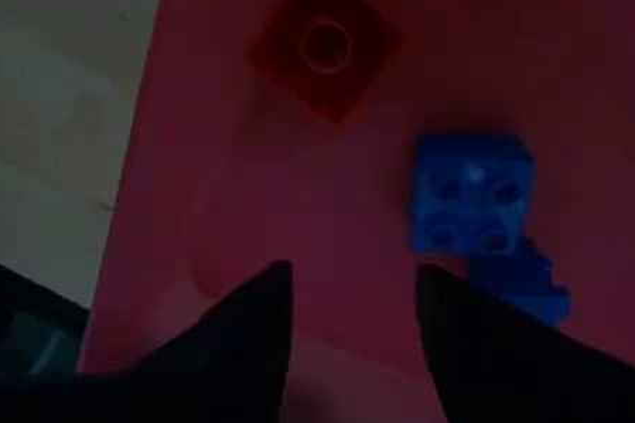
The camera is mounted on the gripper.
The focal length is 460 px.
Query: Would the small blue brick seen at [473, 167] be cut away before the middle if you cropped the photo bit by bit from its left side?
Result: no
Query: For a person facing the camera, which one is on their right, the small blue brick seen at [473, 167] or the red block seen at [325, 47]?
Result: the red block
